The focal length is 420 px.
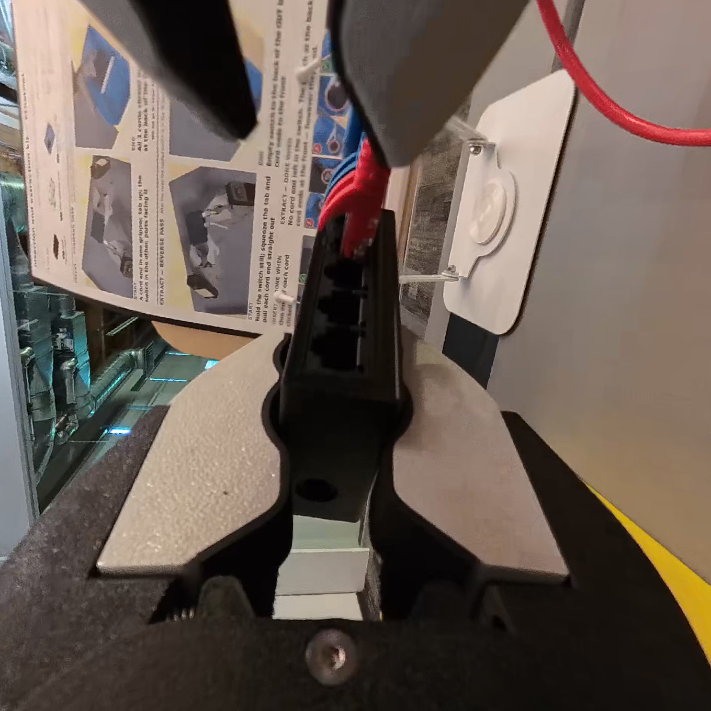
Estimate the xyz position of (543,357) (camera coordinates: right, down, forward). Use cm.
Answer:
(15.7, 0.1, 36.0)

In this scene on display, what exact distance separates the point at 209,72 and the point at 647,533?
0.31m

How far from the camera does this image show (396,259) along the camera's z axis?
11.6cm

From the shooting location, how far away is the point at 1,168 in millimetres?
3080

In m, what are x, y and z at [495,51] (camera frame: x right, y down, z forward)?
(0.015, -0.033, 0.047)

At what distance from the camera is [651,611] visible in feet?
0.20

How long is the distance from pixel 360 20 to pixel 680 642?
0.08 meters

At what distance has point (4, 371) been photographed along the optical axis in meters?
2.47

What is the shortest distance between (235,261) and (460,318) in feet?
0.88

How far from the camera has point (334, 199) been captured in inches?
4.22

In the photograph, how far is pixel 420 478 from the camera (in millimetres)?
77

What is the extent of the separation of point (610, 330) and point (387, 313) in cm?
25.8

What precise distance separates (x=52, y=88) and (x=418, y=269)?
2288mm

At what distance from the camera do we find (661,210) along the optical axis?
267mm

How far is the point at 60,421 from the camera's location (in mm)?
3868

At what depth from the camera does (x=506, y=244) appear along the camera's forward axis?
1.375 ft

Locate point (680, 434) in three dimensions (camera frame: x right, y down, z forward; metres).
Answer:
(0.182, 0.044, 0.244)
